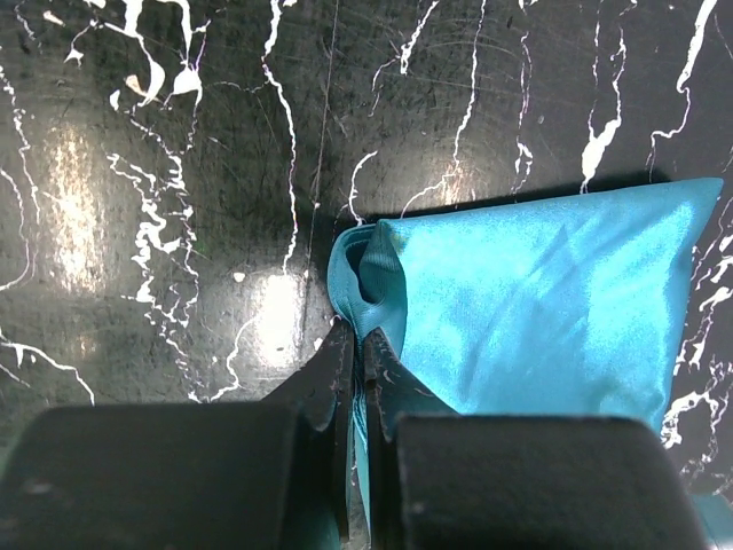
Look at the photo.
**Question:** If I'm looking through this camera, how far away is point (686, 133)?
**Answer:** 213 millimeters

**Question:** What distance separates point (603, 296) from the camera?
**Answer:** 225 millimeters

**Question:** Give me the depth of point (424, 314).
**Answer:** 210 millimeters

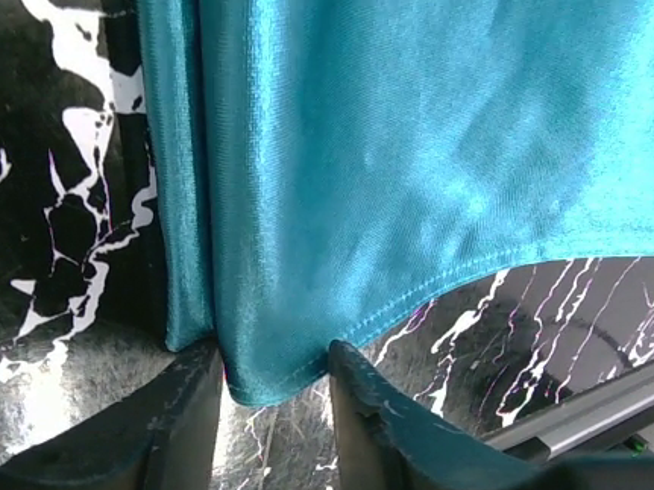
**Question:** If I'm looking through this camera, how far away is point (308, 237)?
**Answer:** 142 millimeters

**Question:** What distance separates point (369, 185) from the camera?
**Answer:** 148 millimeters

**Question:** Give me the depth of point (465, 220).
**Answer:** 173 millimeters

